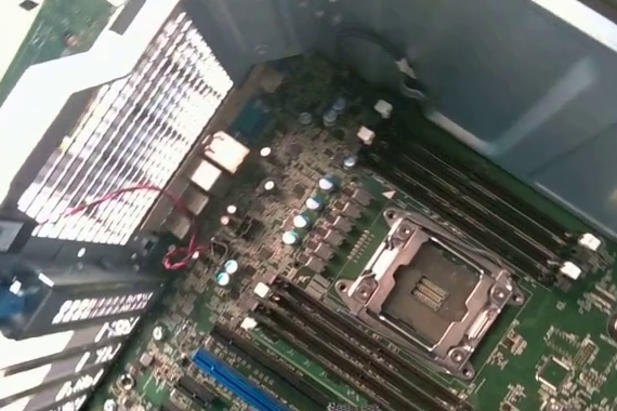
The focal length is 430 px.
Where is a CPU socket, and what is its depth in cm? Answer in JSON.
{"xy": [431, 291], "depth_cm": 27.1}
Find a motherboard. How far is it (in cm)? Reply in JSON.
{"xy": [378, 267], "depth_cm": 26.9}
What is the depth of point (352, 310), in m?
0.272
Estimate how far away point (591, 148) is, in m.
0.197
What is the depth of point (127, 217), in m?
0.230
